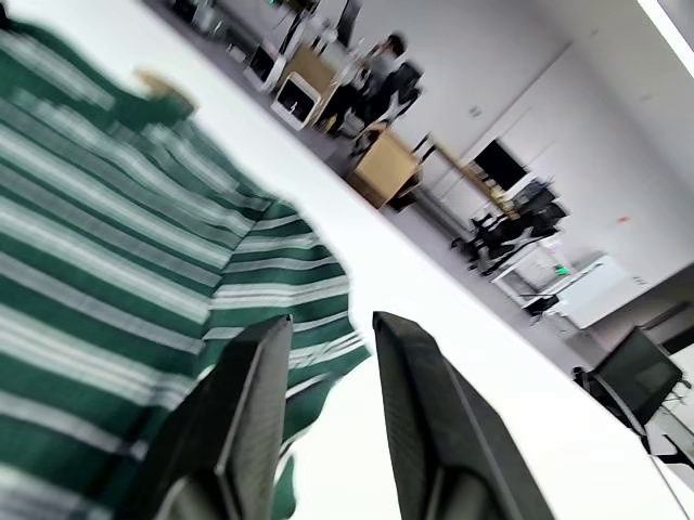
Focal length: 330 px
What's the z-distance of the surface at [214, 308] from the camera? 7.4 in.
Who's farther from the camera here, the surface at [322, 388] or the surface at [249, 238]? The surface at [249, 238].
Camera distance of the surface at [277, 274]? 9.1 in.
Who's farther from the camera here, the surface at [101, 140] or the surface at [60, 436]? The surface at [101, 140].
